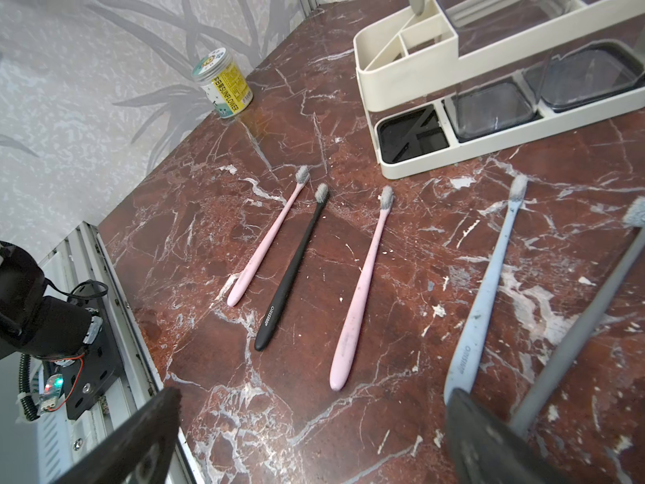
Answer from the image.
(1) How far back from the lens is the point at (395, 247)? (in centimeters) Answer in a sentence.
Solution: The z-distance from the camera to the point at (395, 247) is 26.3 cm.
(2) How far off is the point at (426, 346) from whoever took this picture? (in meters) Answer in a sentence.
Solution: In this image, the depth of the point at (426, 346) is roughly 0.210 m.
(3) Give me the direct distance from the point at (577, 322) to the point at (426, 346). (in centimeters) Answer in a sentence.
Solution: In the real scene, the point at (577, 322) and the point at (426, 346) are separated by 9.2 cm, point to point.
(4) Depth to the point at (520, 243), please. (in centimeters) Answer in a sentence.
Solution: In this image, the depth of the point at (520, 243) is roughly 22.5 cm.
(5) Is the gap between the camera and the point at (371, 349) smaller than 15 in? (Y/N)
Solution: Y
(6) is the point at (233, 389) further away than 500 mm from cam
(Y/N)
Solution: N
